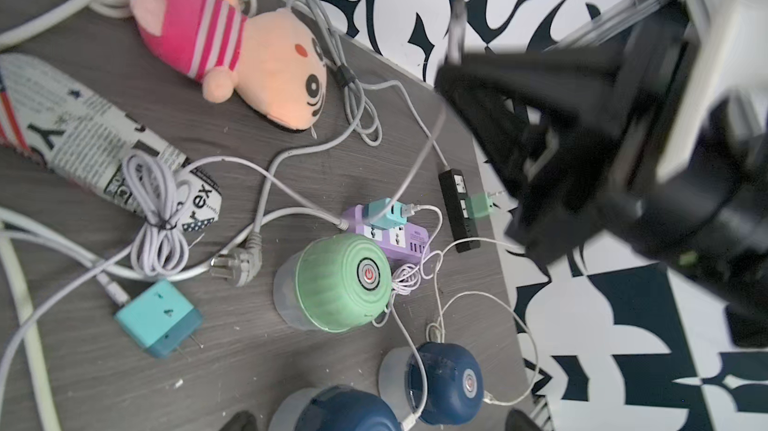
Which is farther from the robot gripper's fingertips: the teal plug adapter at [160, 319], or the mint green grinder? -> the teal plug adapter
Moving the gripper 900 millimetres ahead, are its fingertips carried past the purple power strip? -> yes
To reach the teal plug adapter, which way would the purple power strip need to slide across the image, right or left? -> left
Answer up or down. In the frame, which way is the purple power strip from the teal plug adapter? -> up
